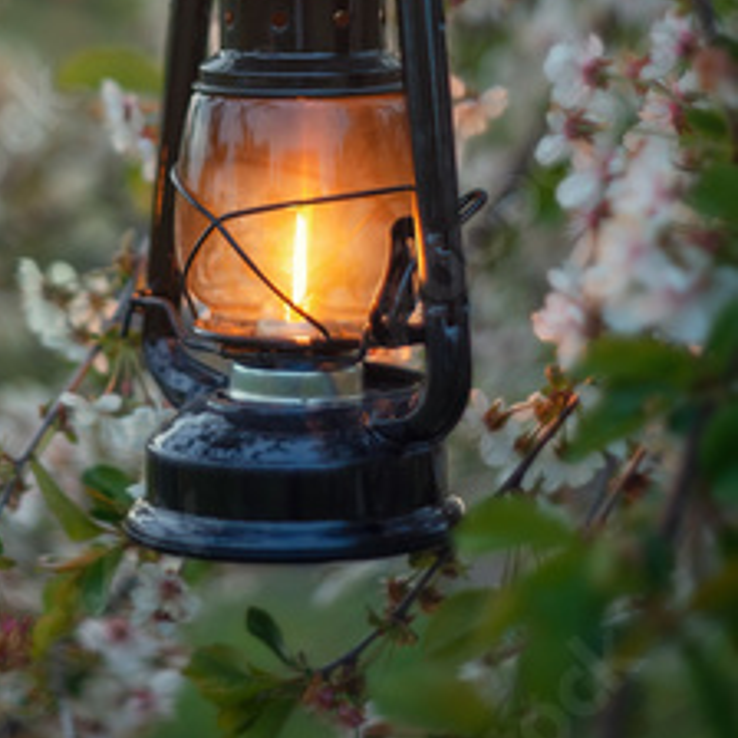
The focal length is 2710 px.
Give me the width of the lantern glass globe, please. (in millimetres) 70 mm
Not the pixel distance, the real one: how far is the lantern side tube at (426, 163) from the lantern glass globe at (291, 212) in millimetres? 52 mm
